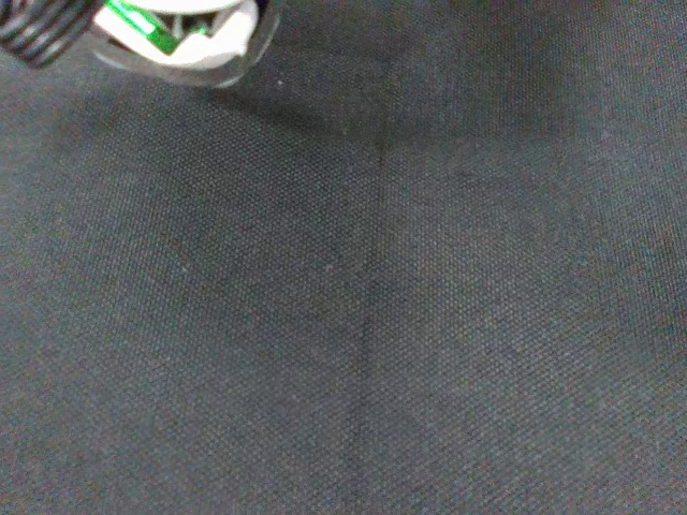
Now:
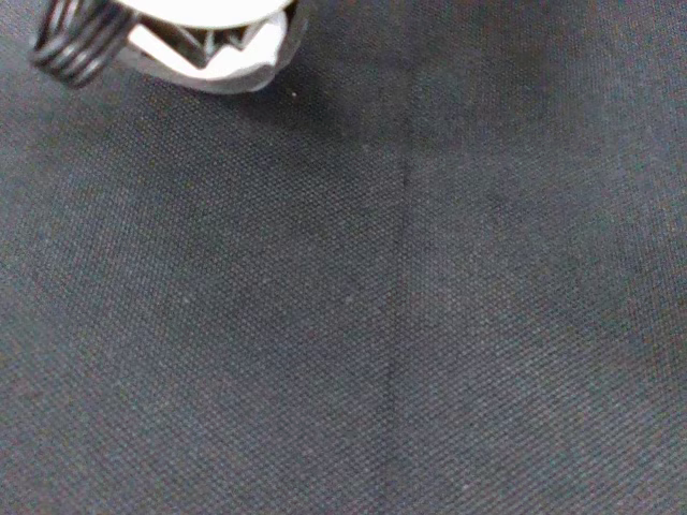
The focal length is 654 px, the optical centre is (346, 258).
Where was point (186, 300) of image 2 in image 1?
[184, 270]
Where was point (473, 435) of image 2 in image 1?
[438, 381]
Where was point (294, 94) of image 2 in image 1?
[281, 83]
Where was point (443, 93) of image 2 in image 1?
[416, 80]
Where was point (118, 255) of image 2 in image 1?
[124, 231]
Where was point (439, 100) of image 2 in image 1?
[412, 86]
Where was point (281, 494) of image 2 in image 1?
[269, 433]
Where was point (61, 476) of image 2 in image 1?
[78, 420]
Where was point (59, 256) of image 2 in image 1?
[71, 233]
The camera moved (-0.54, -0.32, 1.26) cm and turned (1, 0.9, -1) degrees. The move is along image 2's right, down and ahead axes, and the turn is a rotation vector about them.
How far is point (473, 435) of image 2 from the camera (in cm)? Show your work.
In image 1: (438, 381)
Lens distortion: small
Corrected for the turn = (438, 381) rotated by (-1, -0.9, 1) degrees = (426, 394)
Disparity in x = 426 − 473 = -47 px
Pixels from centre = 426 − 346 = 80 px
Depth = (focal length × move right − pixels from centre × move ahead) ÷ disparity = (654 × (-0.54) − 80 × 1.26) ÷ (-47) = (-353.16 − 100.8) ÷ (-47) = -453.96 ÷ (-47) = 9.7 cm
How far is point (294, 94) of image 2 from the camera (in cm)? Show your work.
In image 1: (281, 83)
Lens distortion: small
Corrected for the turn = (281, 83) rotated by (-1, -0.9, 1) degrees = (274, 94)
Disparity in x = 274 − 294 = -20 px
Pixels from centre = 274 − 346 = -72 px
Depth = (focal length × move right − pixels from centre × move ahead) ÷ disparity = (654 × (-0.54) − (-72) × 1.26) ÷ (-20) = (-353.16 − (-90.72)) ÷ (-20) = -262.44 ÷ (-20) = 13.1 cm
